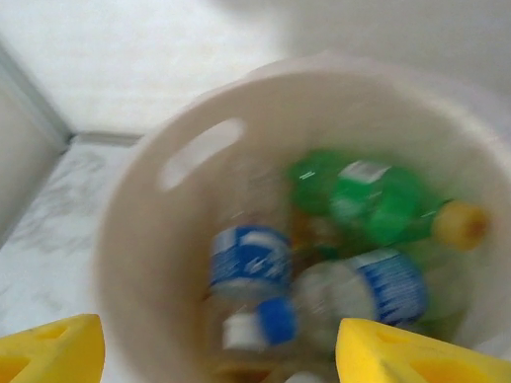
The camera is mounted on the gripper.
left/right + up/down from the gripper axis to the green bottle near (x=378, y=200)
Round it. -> It's 11 cm right and 5 cm down in the gripper's frame.
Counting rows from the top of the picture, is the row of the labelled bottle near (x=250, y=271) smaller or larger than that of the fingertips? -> The row number is smaller for the labelled bottle near (x=250, y=271).
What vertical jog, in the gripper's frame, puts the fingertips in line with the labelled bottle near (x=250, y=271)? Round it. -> It's 11 cm down in the gripper's frame.
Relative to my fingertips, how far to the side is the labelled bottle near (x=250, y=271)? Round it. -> My estimate is 2 cm right.
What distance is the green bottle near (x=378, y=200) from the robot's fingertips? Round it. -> Around 22 cm, I'd say.
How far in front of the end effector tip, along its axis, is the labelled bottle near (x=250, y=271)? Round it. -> It's 17 cm.
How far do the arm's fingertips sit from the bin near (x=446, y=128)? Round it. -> About 23 cm straight-line.
